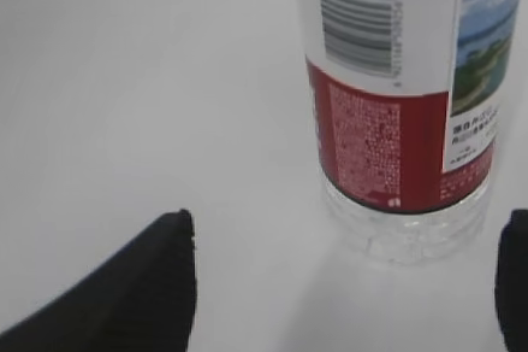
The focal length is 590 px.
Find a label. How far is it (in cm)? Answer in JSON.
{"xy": [408, 52], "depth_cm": 15.3}
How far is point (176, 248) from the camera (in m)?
0.104
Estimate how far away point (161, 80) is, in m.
0.314
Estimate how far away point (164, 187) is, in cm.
26.0
